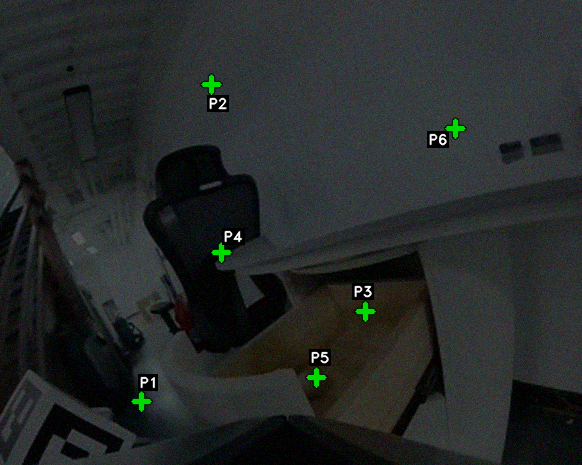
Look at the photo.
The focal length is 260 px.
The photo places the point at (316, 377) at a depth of 14.3 inches.
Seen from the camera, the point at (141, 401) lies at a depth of 56.7 inches.
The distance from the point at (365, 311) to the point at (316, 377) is 5.4 inches.
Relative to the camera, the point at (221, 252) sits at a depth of 40.4 inches.
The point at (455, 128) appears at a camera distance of 21.5 inches.
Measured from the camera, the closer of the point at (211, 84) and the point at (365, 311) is the point at (365, 311).
